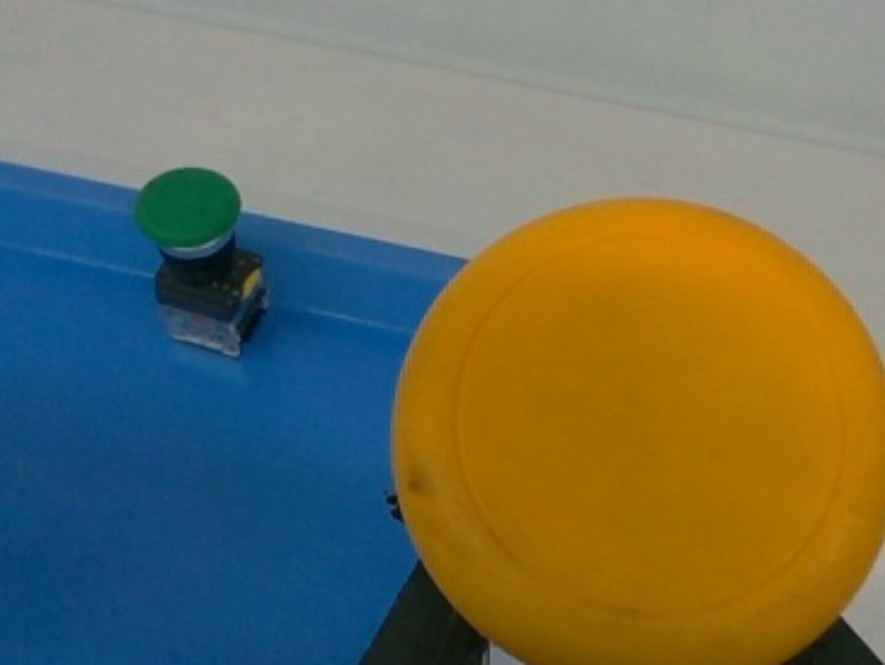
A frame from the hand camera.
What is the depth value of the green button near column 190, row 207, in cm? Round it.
~35 centimetres

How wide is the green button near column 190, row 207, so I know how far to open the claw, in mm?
~36 millimetres

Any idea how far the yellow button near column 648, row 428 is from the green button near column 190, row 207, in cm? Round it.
~31 centimetres

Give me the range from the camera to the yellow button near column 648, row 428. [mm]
~69 millimetres

